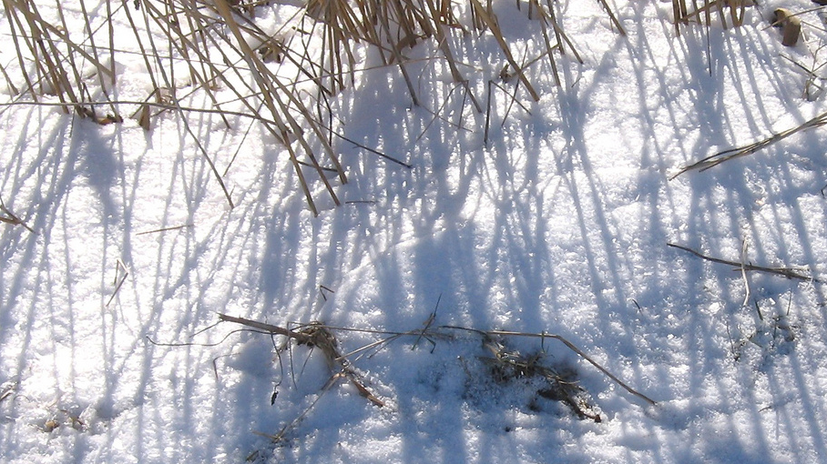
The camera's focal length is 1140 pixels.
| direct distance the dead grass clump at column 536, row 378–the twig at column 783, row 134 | 0.54 m. |
